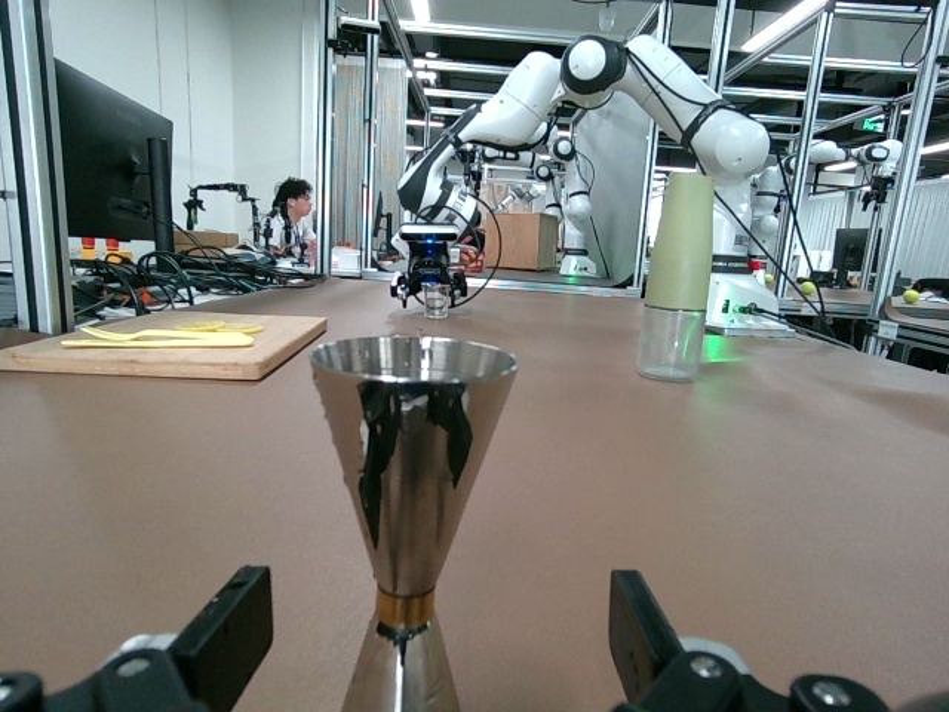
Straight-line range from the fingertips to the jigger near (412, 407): 7.2 centimeters.
